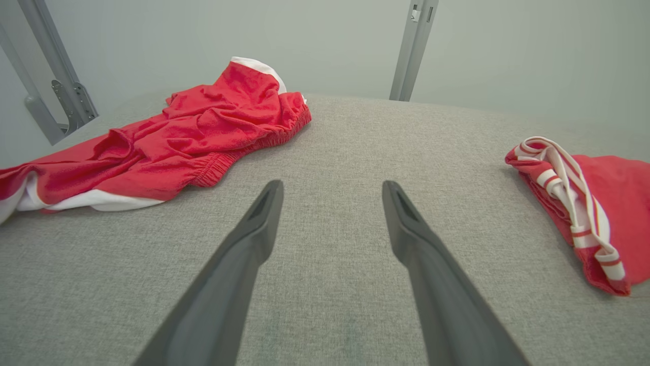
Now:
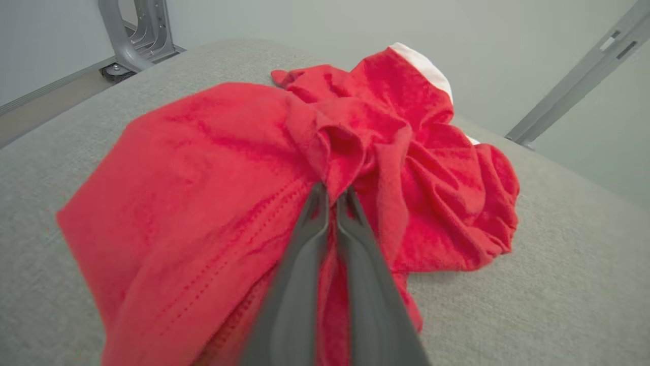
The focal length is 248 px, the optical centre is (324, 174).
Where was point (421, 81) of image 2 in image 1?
[255, 73]
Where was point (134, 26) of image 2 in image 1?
[66, 125]
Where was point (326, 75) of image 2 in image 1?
[201, 90]
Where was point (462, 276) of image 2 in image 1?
[283, 152]
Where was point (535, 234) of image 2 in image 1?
[342, 128]
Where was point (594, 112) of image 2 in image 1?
[434, 63]
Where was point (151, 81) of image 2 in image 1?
[86, 127]
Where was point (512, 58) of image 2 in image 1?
[358, 49]
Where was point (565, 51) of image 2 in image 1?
[389, 31]
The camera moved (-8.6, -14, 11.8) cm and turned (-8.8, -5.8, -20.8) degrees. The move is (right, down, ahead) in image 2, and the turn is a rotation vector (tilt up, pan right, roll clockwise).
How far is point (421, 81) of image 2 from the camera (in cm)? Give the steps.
Match in image 1: (255, 73)
Lens distortion: small
Corrected for the turn = (255, 73) rotated by (8.8, 5.8, 20.8) degrees = (326, 13)
Parallax in x = 326 − 421 = -95 px
Pixels from centre = 326 − 324 = 2 px
Depth = (focal length × move right − pixels from centre × move ahead) ÷ parallax = (248 × (-8.6) − 2 × 11.8) ÷ (-95) = (-2132.8 − 23.6) ÷ (-95) = -2156.4 ÷ (-95) = 22.7 cm
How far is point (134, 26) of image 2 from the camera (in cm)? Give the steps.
Match in image 1: (66, 125)
Lens distortion: too large to triangulate
Depth by eye ≈ 65.7 cm
